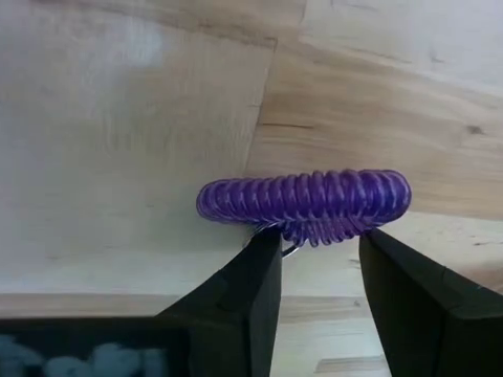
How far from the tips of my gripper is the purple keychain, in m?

0.022m

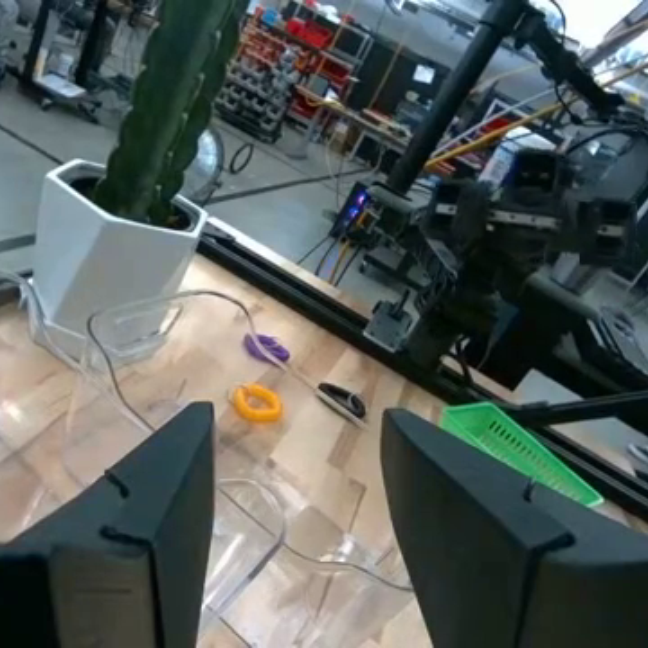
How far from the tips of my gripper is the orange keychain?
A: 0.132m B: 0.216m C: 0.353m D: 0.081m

C

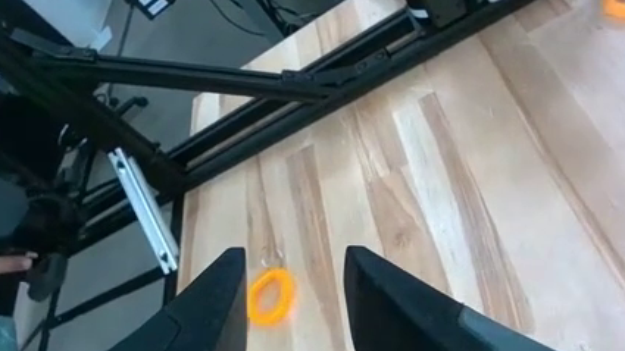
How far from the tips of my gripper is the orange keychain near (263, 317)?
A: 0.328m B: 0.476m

A

